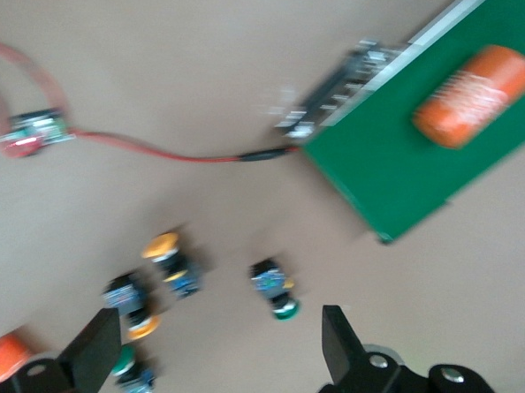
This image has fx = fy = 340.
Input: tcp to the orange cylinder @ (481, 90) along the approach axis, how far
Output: 146 mm
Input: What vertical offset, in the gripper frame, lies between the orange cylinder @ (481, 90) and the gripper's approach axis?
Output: up: 133 mm
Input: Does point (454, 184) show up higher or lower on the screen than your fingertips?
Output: higher
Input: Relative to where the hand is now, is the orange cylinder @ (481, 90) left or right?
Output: right
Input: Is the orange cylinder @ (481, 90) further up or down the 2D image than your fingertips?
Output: up
